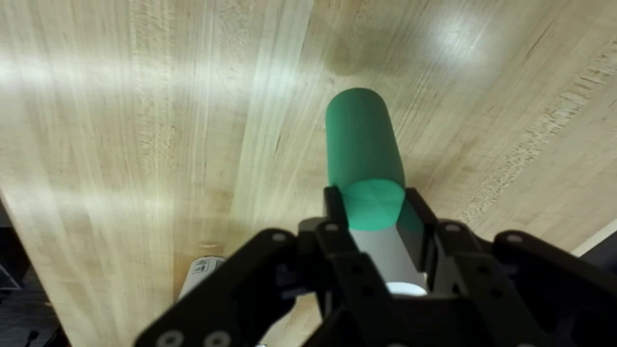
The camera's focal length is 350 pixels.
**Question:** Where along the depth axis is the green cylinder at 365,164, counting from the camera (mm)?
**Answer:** The camera is 160 mm from the green cylinder at 365,164.

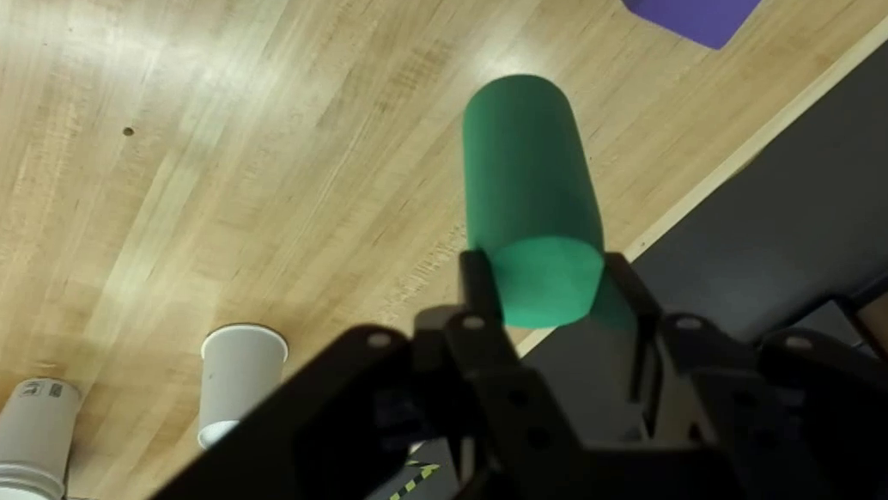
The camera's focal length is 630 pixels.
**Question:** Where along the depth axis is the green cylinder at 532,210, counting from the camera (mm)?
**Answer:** The camera is 166 mm from the green cylinder at 532,210.

